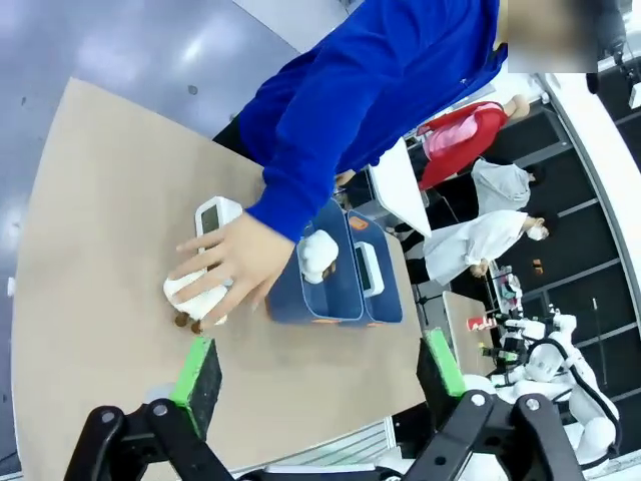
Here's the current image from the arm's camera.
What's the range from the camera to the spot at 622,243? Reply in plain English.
331.9 centimetres.
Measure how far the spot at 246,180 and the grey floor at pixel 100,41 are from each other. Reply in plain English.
142.8 centimetres or so.
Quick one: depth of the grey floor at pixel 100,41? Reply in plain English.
About 136.5 centimetres from the camera.
